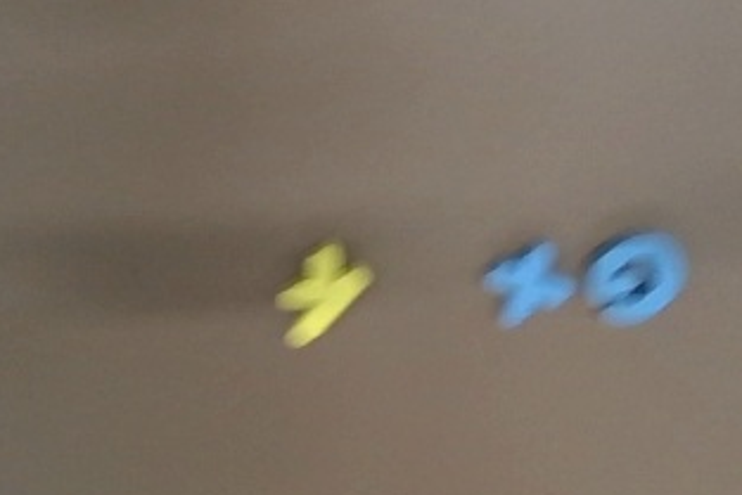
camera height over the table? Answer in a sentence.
The camera is at 307mm.
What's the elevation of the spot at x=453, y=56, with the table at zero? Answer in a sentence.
Its height is 0mm.
